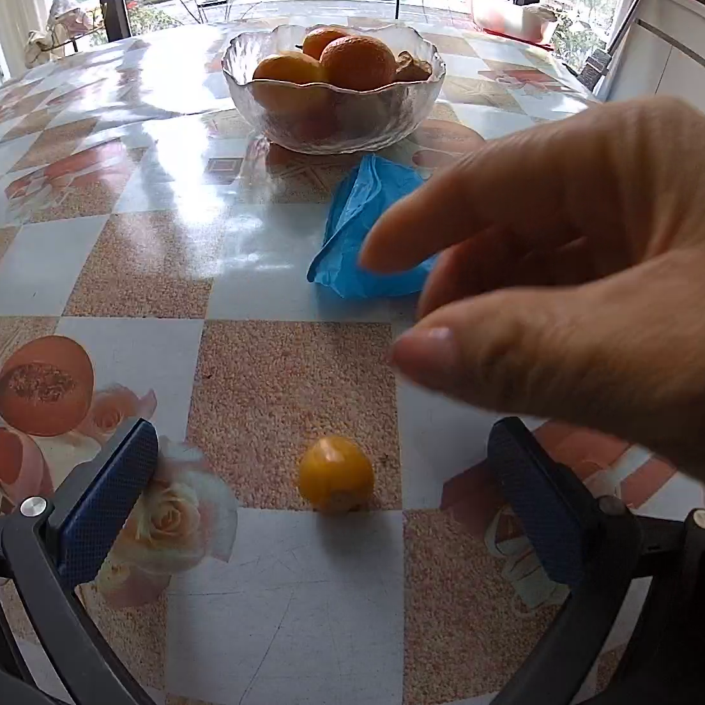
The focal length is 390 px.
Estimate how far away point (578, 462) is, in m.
0.104
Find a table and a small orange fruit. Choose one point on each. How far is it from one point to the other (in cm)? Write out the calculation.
Table: pixel (285, 596), depth ≈ 8.6 cm
Small orange fruit: pixel (336, 474), depth ≈ 9.2 cm
Offset across the image ≈ 4.0 cm
Depth offset = 9.2 − 8.6 = 0.6 cm
Total distance = √(offset across the image² + depth offset²) = √(4.0² + 0.6²) = 4.0 cm
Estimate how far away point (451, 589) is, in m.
0.086
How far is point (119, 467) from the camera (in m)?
0.084
